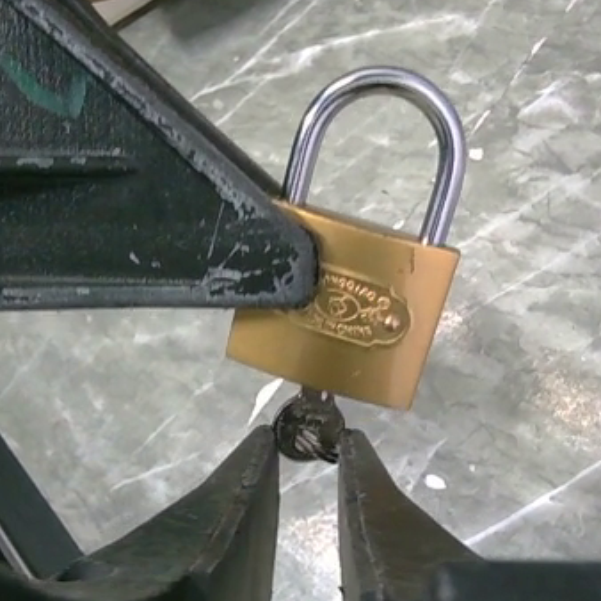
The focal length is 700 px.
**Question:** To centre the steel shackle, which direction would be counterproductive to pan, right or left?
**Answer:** Left.

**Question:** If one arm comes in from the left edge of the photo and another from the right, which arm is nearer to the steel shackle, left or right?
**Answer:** Right.

